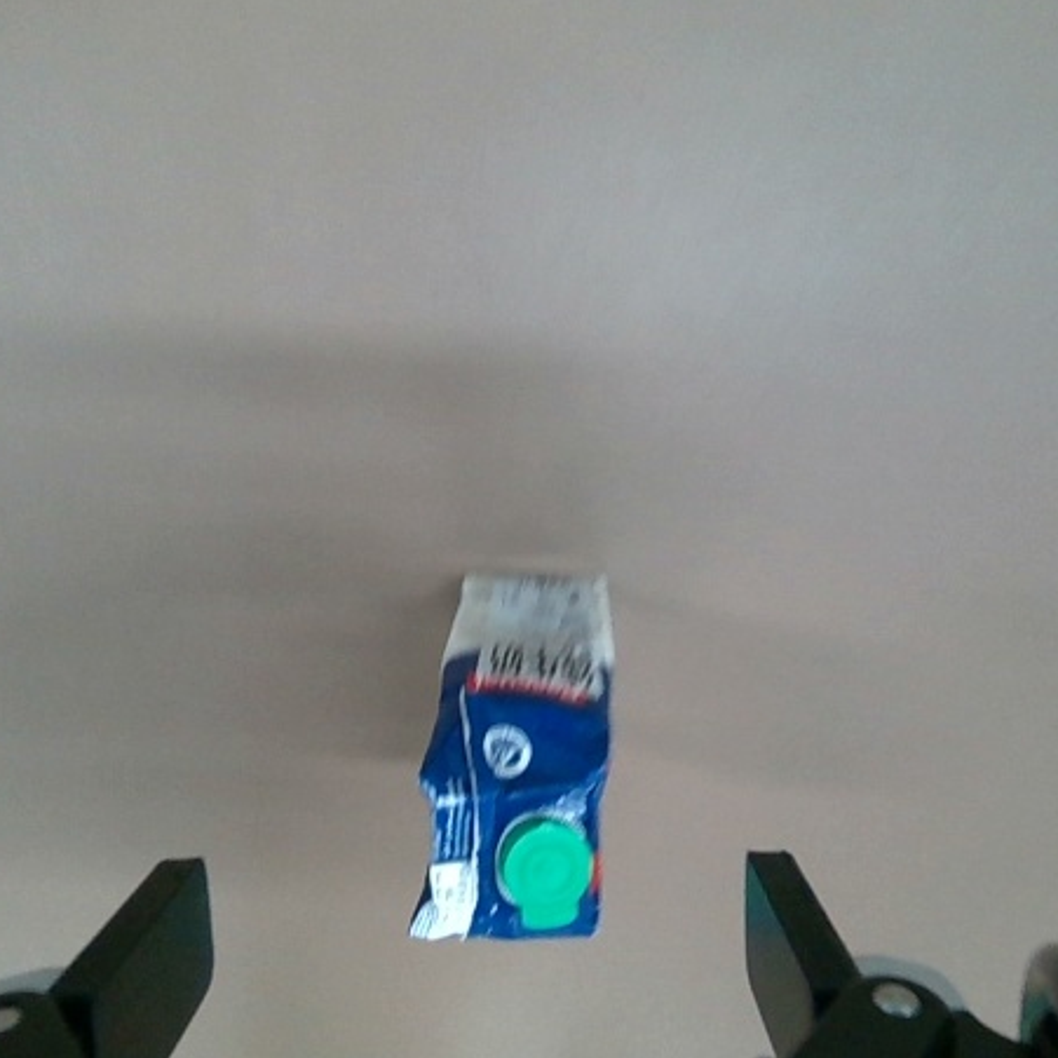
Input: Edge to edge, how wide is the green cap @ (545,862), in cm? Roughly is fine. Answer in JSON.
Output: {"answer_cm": 3}
